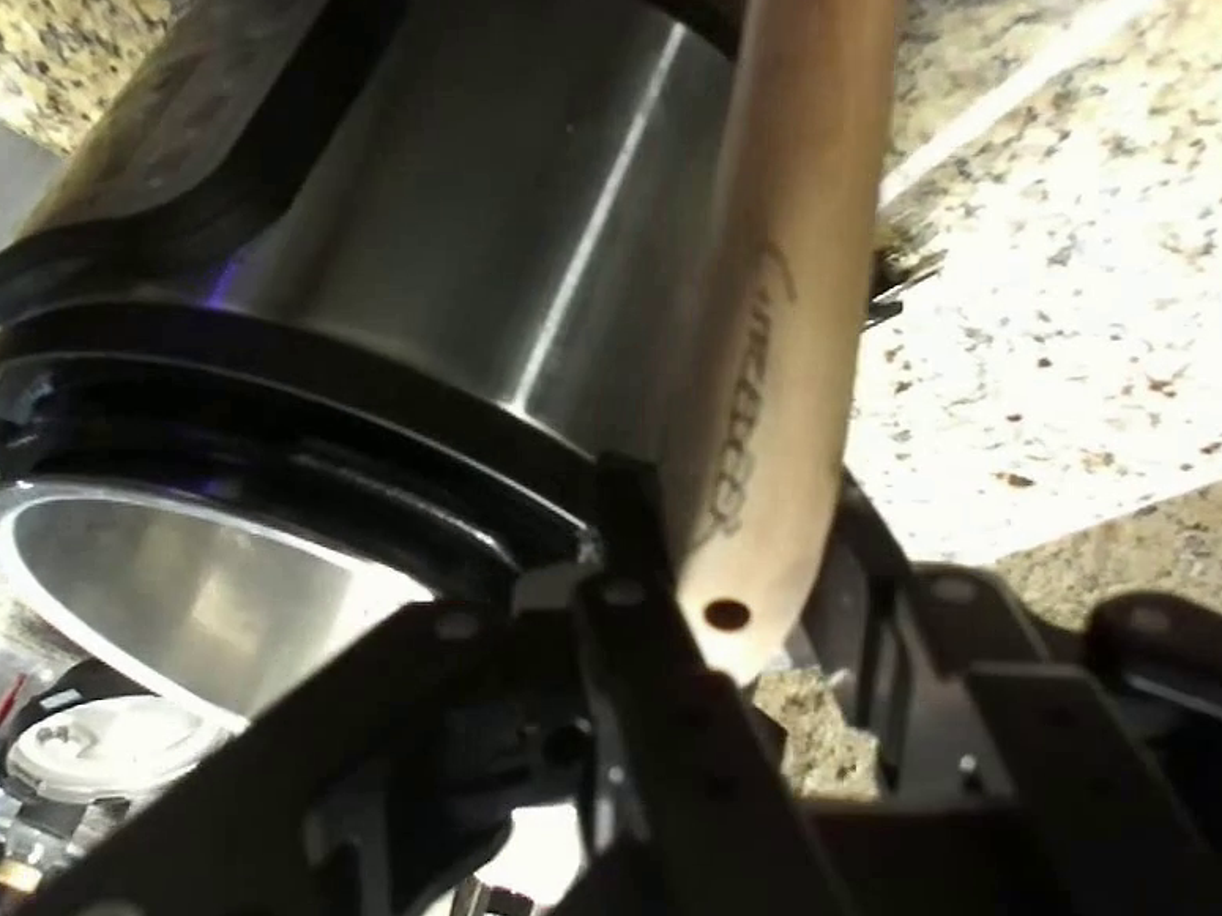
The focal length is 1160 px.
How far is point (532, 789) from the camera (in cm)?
12.3
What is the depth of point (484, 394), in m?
0.247
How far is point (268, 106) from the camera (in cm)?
26.9
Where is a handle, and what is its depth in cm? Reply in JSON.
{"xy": [749, 465], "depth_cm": 14.4}
